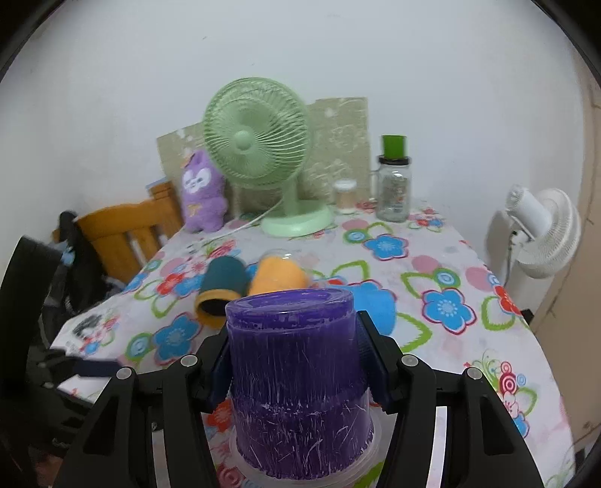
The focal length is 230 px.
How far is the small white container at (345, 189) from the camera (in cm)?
55.9
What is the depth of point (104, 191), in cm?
63.1
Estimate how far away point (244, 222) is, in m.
0.59
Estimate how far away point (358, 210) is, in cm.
55.6
